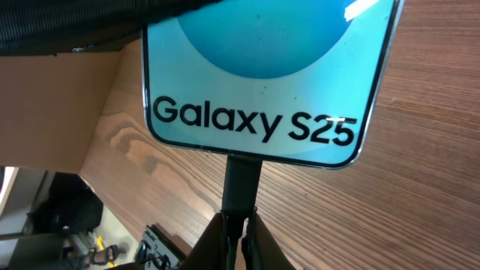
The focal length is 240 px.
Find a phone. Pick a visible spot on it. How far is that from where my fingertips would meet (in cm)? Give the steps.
Where the fingertips would meet: at (237, 223), depth: about 9.5 cm
Phone: at (264, 67), depth: about 7.0 cm
Ahead = object depth - fingertip depth = 7.0 - 9.5 = -2.5 cm
Right of the fingertips: about 0.8 cm
Down from the fingertips: about -5.4 cm
Distance = sqrt(ahead^2 + right^2 + down^2) = sqrt((-2.5)^2 + 0.8^2 + (-5.4)^2) = 6.0 cm
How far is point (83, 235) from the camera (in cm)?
204.2
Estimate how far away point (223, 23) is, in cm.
6.9
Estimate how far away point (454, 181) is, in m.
0.261
